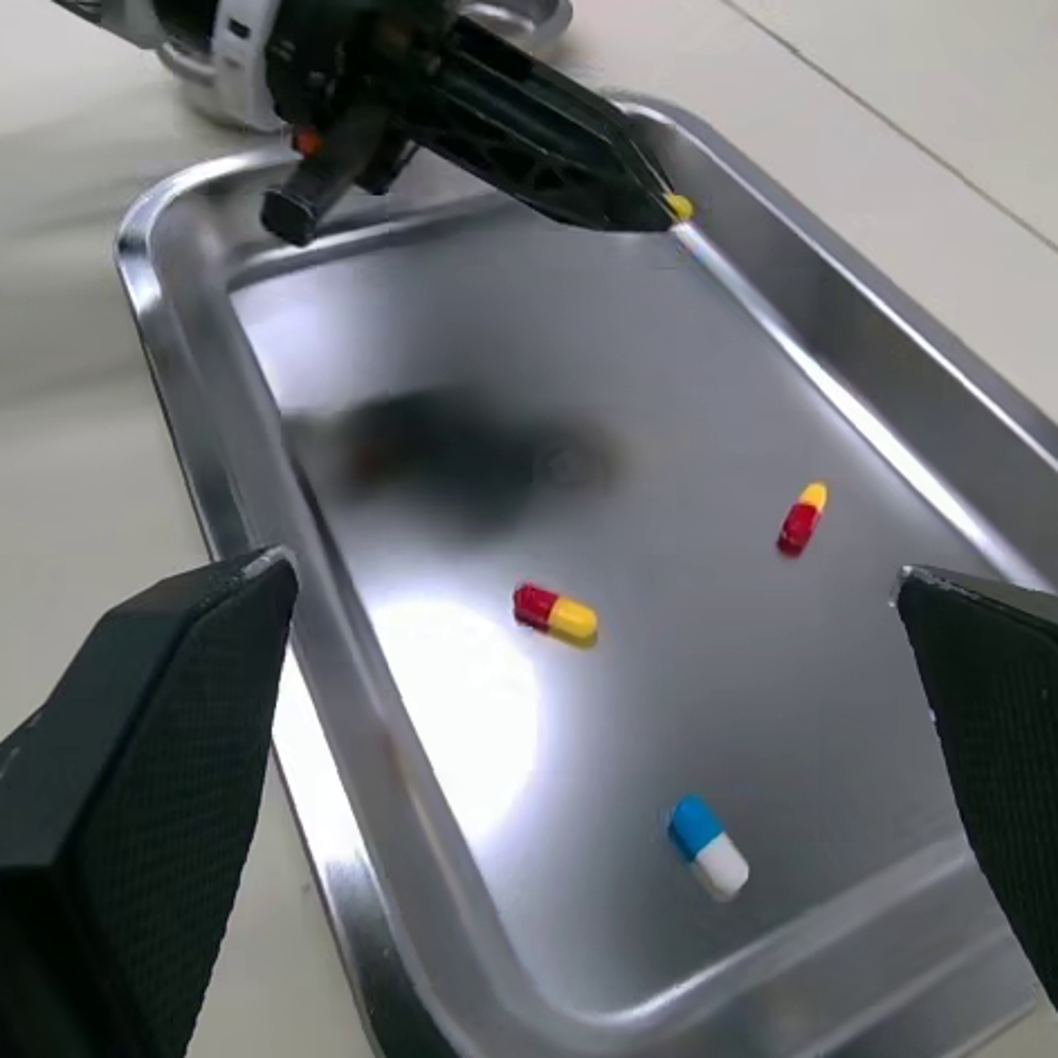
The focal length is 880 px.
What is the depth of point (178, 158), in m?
0.33
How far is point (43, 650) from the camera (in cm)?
20.8
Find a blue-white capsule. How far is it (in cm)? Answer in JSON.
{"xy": [695, 827], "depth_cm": 18.2}
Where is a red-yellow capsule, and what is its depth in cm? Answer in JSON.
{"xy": [544, 609], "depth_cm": 21.2}
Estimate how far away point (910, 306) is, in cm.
25.8
